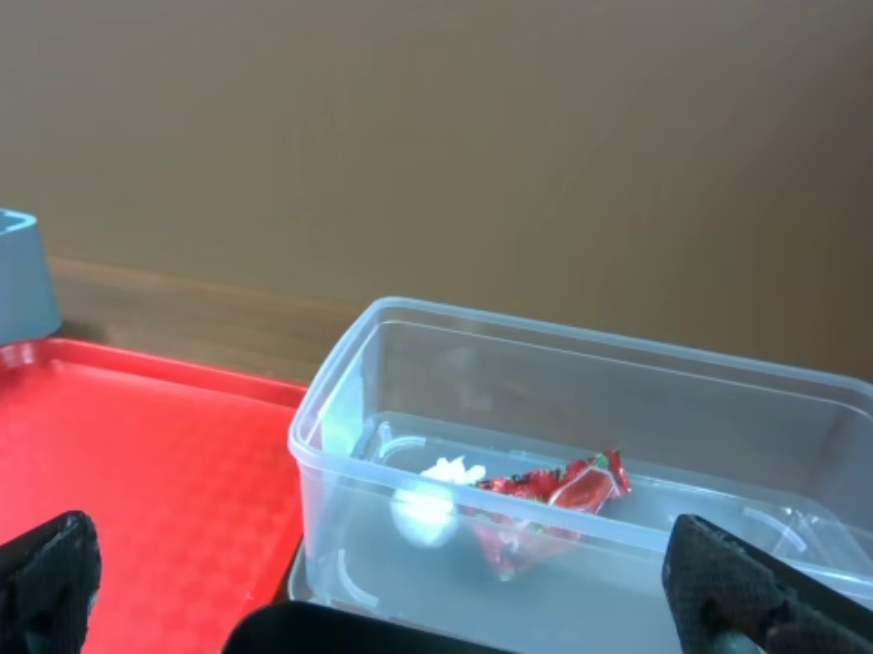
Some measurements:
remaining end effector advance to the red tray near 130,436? 0.260 meters.
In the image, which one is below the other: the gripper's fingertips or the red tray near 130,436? The gripper's fingertips.
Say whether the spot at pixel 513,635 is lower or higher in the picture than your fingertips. Lower.
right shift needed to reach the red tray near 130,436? No.
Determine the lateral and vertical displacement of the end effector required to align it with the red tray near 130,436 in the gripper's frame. Left by 0.173 meters, down by 0.164 meters.
